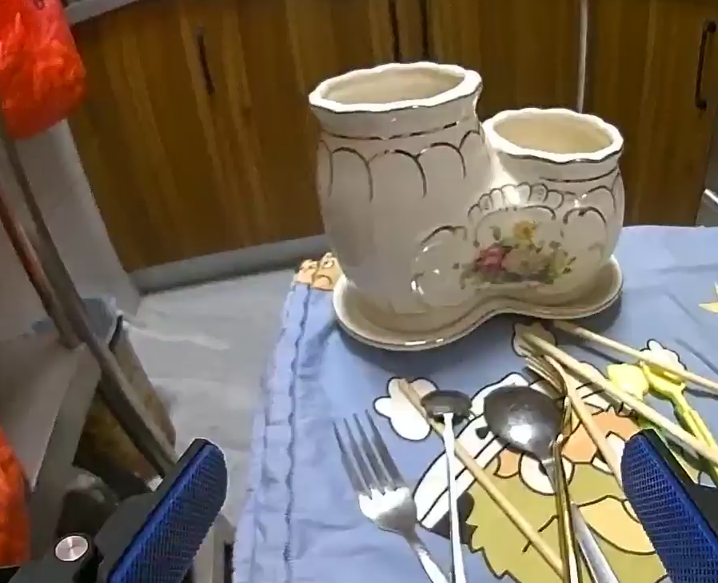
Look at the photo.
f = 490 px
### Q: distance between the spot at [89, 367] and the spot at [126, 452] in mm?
Approximately 395 millimeters.

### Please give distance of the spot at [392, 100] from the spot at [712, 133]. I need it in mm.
The distance is about 647 millimeters.

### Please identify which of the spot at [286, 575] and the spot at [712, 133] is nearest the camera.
I'd say the spot at [286, 575].

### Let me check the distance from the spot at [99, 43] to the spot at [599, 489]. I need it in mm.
Just about 1152 millimeters.

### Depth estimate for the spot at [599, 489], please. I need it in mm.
Depth: 202 millimeters.

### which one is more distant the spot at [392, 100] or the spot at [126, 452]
The spot at [126, 452] is the more distant one.

